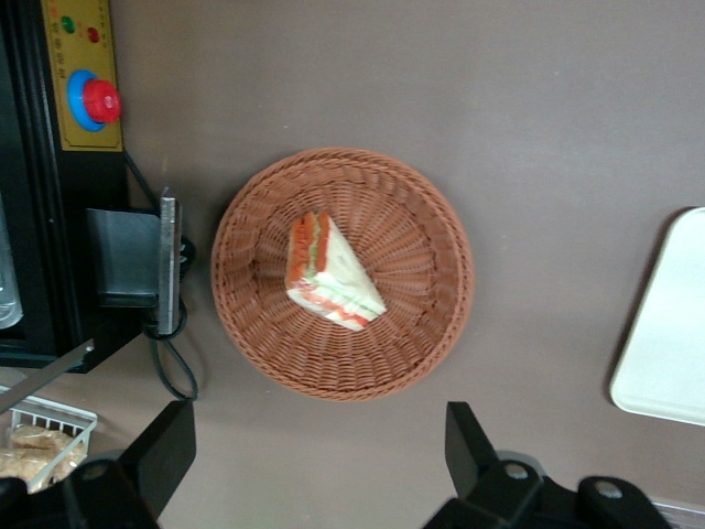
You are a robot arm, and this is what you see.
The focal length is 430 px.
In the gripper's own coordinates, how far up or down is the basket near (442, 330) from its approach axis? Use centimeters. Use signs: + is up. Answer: -7
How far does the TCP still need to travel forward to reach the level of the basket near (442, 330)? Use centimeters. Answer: 32
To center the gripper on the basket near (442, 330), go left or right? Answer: right
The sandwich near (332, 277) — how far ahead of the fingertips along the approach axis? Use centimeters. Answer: 24
